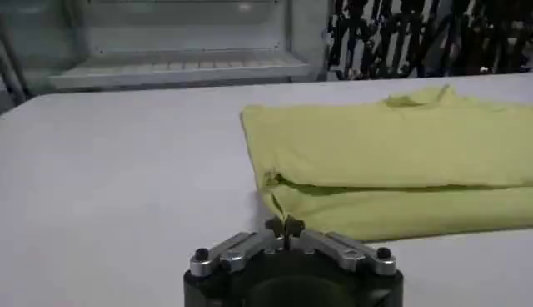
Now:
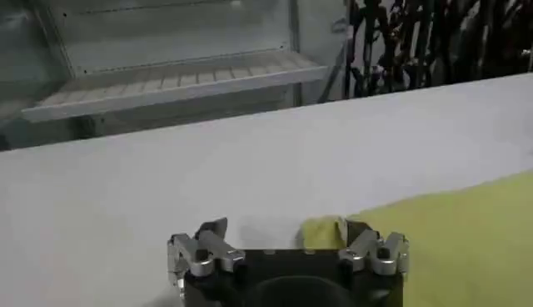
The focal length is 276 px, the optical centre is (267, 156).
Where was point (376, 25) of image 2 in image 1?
[358, 34]
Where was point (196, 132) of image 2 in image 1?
[195, 92]
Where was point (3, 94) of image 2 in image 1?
[37, 61]
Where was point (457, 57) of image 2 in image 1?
[431, 70]
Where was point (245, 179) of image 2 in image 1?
[224, 116]
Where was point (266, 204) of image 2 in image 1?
[235, 128]
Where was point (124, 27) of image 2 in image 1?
[140, 17]
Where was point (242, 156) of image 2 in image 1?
[225, 106]
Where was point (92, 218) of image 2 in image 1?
[124, 127]
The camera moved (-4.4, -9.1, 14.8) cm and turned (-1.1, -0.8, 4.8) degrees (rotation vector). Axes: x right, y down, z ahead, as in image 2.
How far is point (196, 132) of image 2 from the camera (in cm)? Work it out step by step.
In image 1: (195, 92)
Lens distortion: small
Without the rotation = (195, 92) rotated by (1.1, 0.8, -4.8) degrees = (193, 93)
Shift in y = 93 - 132 = -39 px
Pixels from centre = 93 - 156 = -63 px
Depth = (focal length * move down - pixels from centre * move ahead) / shift = (276 * (-9.1) - (-63) * 14.8) / (-39) = (-2511.6 - (-932.4)) / (-39) = -1579.2 / (-39) = 40.5 cm
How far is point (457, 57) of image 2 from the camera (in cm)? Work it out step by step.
In image 1: (431, 70)
Lens distortion: small
Without the rotation = (431, 70) rotated by (1.1, 0.8, -4.8) degrees = (429, 50)
Shift in x = 429 - 457 = -28 px
Pixels from centre = 429 - 267 = 162 px
Depth = (focal length * move right - pixels from centre * move ahead) / shift = (276 * (-4.4) - 162 * 14.8) / (-28) = (-1214.4 - 2397.6) / (-28) = -3612 / (-28) = 129.0 cm
